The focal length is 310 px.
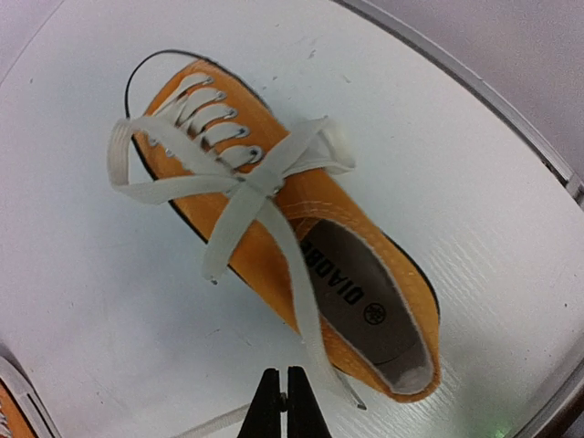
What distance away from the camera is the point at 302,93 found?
0.198m

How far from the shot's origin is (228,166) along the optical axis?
0.419ft

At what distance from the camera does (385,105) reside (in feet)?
0.607

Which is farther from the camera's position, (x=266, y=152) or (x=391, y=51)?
(x=391, y=51)

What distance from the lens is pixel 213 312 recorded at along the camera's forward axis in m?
0.190

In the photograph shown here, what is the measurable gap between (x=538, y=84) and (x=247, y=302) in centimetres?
23.6

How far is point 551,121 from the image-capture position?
15.3 centimetres

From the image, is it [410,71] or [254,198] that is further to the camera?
[410,71]

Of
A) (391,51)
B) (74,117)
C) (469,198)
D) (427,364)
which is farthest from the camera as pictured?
(74,117)

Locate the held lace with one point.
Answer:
(214, 425)

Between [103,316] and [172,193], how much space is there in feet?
0.520

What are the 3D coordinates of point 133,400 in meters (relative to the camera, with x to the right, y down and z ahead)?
(-0.116, 0.138, 0.194)

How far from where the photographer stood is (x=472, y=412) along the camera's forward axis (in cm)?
14.5

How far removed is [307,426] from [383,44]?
0.224m

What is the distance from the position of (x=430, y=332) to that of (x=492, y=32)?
19.4 centimetres

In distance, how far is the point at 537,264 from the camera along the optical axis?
0.149 m

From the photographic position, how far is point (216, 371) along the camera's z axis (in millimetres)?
184

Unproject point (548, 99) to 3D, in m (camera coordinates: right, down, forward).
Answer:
(0.172, -0.079, 0.144)
